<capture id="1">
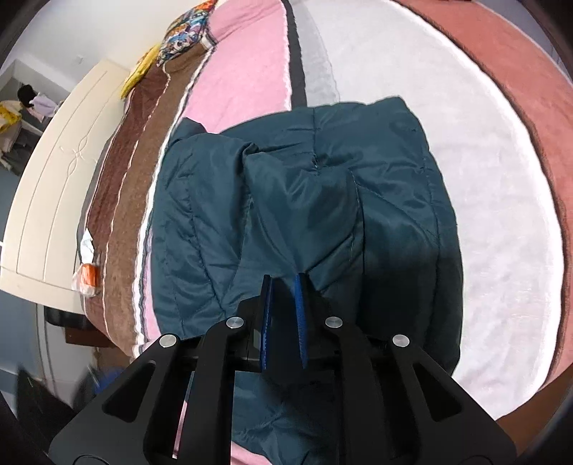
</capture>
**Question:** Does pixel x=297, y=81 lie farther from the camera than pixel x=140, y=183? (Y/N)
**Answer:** N.

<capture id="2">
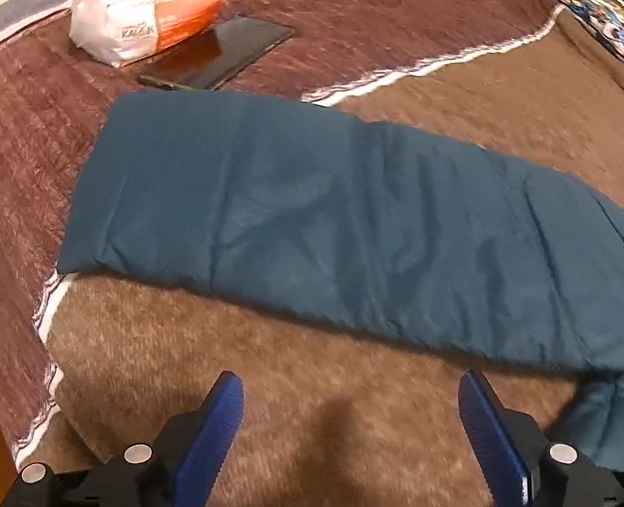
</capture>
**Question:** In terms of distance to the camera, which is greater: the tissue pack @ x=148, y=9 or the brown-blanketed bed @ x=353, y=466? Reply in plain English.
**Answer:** That would be the tissue pack.

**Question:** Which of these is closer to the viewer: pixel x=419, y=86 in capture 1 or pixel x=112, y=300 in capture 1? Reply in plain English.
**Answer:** That would be pixel x=419, y=86 in capture 1.

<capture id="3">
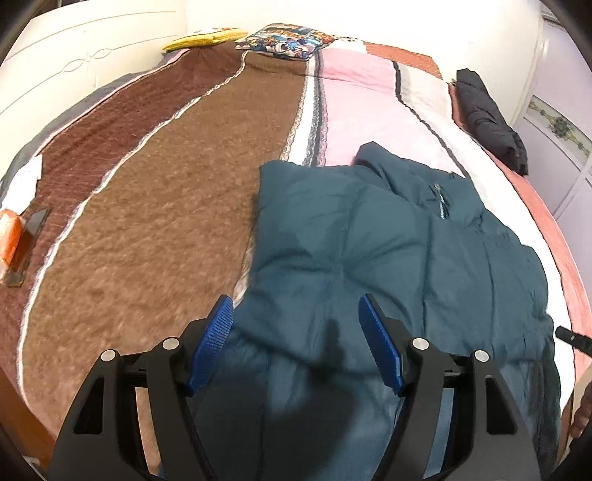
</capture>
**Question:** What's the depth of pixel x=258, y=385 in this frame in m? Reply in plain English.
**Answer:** I'd say 0.139 metres.

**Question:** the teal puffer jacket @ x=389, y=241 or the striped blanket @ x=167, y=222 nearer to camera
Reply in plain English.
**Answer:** It looks like the teal puffer jacket is nearer.

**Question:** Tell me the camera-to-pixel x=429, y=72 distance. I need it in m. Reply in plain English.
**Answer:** Roughly 0.836 metres from the viewpoint.

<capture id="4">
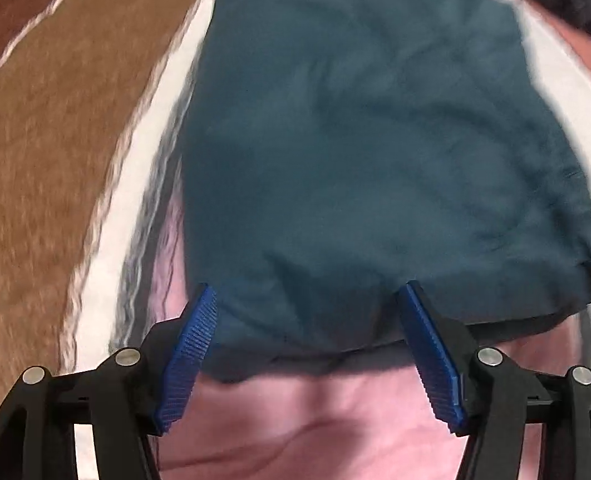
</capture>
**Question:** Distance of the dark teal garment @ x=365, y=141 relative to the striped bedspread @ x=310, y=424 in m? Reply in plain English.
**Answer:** The distance is about 0.165 metres.

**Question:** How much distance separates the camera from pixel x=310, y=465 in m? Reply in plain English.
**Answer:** Maybe 0.179 metres.

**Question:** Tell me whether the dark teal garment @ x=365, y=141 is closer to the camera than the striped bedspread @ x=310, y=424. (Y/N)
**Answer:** Y.

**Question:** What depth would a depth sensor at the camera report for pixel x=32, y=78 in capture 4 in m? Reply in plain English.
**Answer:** Looks like 0.286 metres.

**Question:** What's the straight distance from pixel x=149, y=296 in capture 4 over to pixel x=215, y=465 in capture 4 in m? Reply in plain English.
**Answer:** Close to 0.117 metres.

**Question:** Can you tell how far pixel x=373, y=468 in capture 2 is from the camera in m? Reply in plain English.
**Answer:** It's roughly 0.155 metres from the lens.

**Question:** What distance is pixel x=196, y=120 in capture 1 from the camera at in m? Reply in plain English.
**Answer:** Pixel x=196, y=120 in capture 1 sits about 0.463 metres away.

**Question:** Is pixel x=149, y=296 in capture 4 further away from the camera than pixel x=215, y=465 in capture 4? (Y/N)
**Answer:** Y.

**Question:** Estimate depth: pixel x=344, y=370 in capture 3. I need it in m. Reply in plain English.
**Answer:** That's 0.144 metres.

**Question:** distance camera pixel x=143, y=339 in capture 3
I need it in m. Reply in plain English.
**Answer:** The camera is 0.161 metres from pixel x=143, y=339 in capture 3.

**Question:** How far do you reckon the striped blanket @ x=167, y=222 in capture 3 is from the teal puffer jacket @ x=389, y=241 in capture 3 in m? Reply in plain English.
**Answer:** Best guess: 0.236 metres.

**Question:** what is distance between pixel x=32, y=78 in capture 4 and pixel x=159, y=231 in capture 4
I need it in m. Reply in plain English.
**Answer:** Looks like 0.286 metres.

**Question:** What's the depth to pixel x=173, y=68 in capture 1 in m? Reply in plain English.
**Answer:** About 0.823 metres.

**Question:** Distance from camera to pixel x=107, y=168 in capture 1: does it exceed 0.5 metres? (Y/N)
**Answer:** Y.

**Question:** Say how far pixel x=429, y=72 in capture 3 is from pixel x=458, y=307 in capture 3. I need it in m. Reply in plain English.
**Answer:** Straight line: 1.359 metres.

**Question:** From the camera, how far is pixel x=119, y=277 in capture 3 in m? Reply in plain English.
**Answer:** 0.188 metres from the camera.

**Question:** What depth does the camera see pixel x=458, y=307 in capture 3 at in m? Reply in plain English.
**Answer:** Approximately 0.157 metres.

